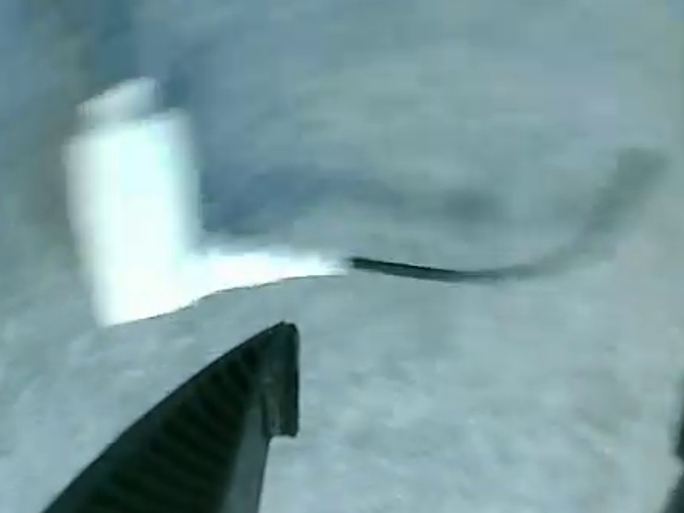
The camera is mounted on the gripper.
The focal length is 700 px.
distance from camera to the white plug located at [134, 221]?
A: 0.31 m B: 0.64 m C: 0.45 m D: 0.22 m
D
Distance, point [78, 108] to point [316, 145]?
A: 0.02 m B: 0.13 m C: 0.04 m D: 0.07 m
D
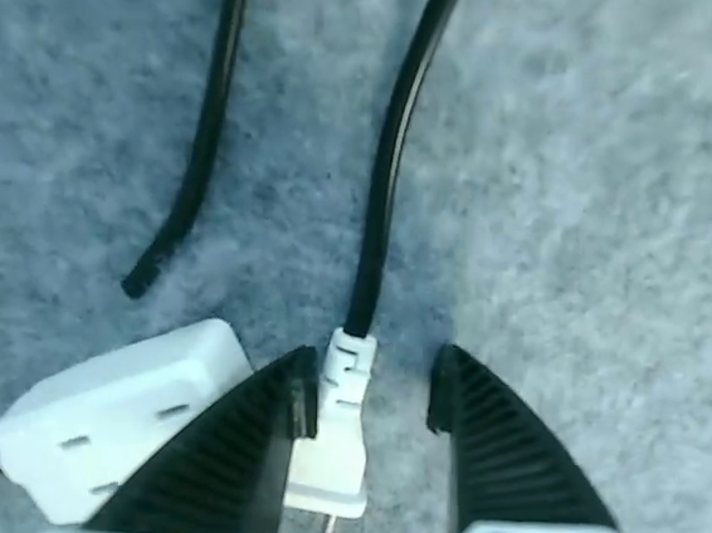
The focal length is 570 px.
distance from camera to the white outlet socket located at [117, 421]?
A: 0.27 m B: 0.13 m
B
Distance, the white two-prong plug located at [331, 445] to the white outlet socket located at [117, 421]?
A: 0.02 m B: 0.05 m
B
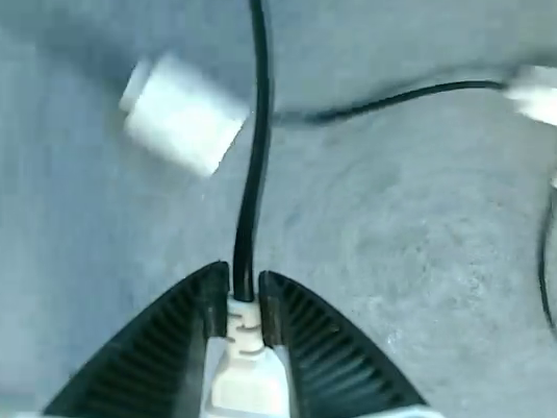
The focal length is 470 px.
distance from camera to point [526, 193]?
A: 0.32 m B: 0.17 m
A
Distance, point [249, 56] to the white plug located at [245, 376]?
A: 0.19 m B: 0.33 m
A
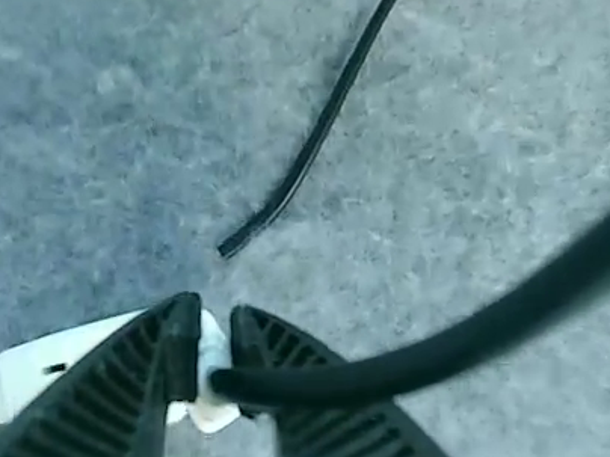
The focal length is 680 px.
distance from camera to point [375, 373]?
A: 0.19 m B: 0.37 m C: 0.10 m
C
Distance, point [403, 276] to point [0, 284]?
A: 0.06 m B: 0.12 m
B
